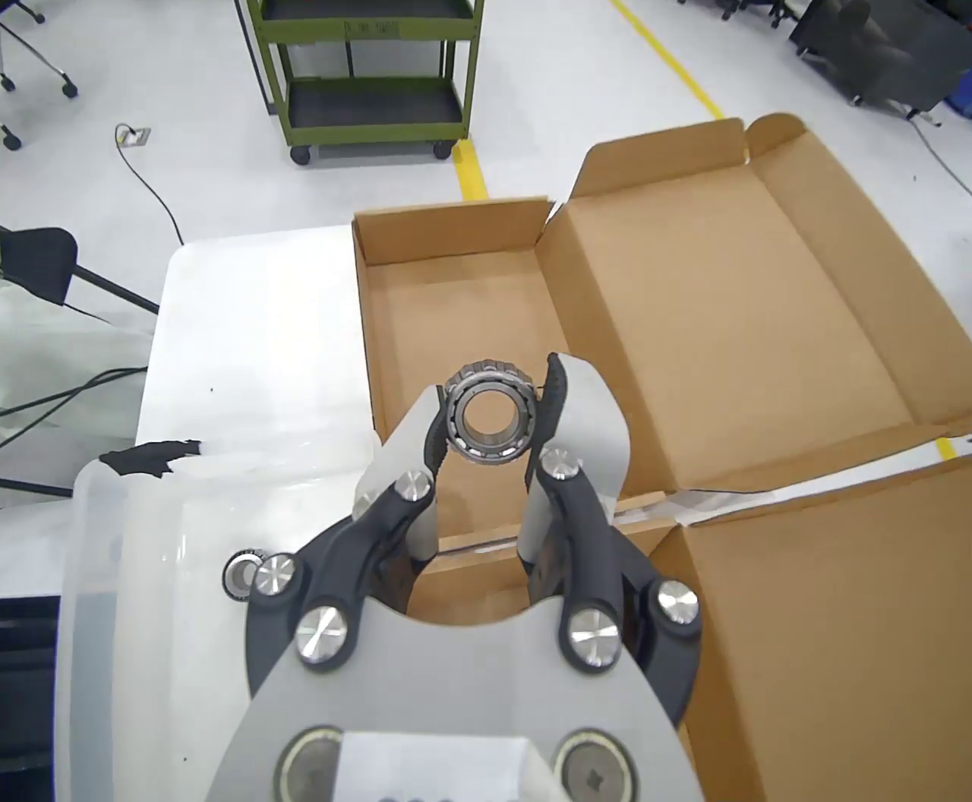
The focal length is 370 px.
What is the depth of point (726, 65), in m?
1.840
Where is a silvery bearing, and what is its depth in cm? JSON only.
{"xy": [490, 450], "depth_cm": 12.6}
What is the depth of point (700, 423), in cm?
27.8
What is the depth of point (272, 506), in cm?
30.5
